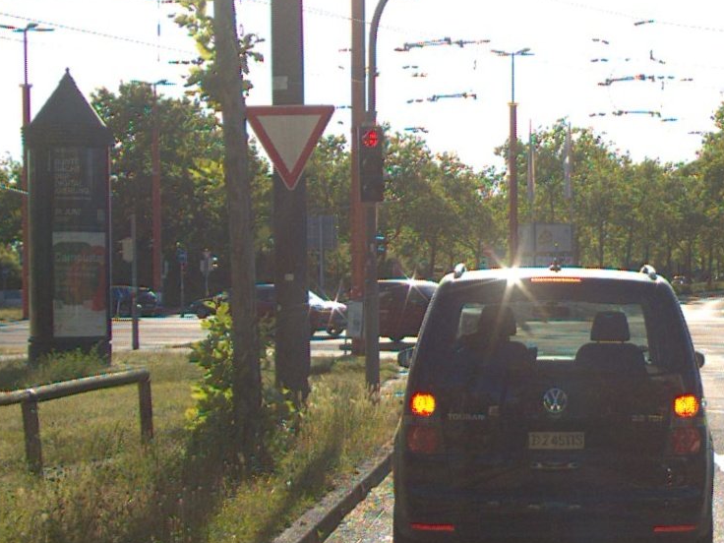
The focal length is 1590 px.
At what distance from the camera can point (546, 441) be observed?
26.0 feet

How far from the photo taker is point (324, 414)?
14075mm

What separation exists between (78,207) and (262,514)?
2172 centimetres

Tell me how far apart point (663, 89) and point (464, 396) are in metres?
29.0

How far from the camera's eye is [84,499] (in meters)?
8.70

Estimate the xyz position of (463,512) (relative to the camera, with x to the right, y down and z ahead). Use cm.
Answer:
(51, 115, 793)

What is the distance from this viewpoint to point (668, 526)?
25.6ft

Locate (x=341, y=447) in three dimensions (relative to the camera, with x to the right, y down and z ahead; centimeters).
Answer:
(-16, 140, 1339)

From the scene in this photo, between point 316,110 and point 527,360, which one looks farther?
point 316,110

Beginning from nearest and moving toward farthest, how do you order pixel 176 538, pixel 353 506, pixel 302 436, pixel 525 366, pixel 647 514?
pixel 647 514, pixel 176 538, pixel 525 366, pixel 353 506, pixel 302 436

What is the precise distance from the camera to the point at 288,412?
12.9 meters

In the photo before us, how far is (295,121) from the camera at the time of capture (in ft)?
48.0

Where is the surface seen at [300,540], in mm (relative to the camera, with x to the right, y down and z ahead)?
(-340, 1443, 9055)

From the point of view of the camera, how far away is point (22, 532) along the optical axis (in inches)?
323

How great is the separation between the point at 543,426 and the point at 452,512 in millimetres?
613

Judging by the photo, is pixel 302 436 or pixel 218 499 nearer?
pixel 218 499

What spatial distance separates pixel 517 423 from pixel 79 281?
23.9 m

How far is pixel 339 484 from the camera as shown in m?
11.4

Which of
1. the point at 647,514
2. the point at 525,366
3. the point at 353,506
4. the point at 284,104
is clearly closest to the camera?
the point at 647,514

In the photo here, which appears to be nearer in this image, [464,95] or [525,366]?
[525,366]

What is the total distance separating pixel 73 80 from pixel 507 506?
80.8 ft

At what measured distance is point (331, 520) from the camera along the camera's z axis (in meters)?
9.92

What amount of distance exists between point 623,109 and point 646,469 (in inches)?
1154
